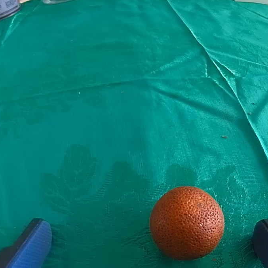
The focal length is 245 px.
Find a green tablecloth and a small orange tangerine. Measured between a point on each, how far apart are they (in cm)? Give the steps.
Green tablecloth: pixel (113, 81), depth: about 18.0 cm
Small orange tangerine: pixel (187, 222), depth: about 8.7 cm
Gap across the image: about 9.0 cm
Depth gap = 18.0 - 8.7 = 9.3 cm
Total distance = sqrt(gap across the image^2 + depth gap^2) = sqrt(9.0^2 + 9.3^2) = 12.9 cm
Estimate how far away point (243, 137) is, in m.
0.145
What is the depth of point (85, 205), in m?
0.121
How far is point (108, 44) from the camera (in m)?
0.215
